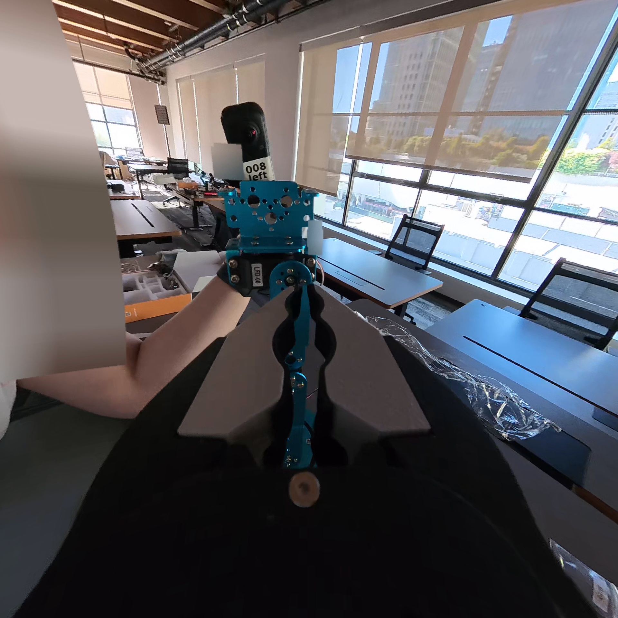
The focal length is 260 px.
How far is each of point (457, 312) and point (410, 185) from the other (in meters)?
2.595

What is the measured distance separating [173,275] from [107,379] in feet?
3.818

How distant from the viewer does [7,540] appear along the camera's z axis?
0.249 m

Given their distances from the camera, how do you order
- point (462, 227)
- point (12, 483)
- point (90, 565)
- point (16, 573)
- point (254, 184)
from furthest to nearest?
1. point (462, 227)
2. point (12, 483)
3. point (16, 573)
4. point (254, 184)
5. point (90, 565)

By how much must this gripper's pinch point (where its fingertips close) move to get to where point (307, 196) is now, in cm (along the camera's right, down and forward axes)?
(0.0, -5.9, 1.2)

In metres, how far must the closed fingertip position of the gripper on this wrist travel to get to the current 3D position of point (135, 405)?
0.324

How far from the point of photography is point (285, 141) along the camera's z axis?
473.1 cm

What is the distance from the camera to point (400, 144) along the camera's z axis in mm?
3462

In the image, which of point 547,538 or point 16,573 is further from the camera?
point 547,538

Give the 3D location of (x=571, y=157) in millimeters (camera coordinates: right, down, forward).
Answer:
(2393, -1385, 2366)

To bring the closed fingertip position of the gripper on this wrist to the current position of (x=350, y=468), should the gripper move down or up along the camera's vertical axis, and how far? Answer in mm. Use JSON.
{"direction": "down", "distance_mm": 46}

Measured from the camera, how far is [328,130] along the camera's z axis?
4.138 m

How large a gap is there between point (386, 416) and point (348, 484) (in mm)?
22

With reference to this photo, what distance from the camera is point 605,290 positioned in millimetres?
1663

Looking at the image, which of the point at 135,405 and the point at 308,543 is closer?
the point at 308,543

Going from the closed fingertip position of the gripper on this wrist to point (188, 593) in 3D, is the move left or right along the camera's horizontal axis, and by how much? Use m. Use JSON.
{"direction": "left", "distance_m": 0.016}

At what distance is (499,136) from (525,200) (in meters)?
0.719

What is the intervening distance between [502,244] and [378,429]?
369.2 cm

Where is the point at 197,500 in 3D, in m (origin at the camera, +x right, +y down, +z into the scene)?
(-0.021, 0.036, 0.049)

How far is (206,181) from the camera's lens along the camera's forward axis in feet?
12.758

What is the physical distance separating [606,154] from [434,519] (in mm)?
3588

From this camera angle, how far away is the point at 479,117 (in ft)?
9.111

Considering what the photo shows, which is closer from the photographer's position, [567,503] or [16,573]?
[16,573]

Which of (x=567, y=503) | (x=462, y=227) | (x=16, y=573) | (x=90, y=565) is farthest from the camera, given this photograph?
(x=462, y=227)

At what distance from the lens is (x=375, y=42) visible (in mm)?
3280

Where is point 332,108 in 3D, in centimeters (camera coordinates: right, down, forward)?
(36.2, -306.1, 396.7)

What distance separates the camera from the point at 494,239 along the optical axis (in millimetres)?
2991
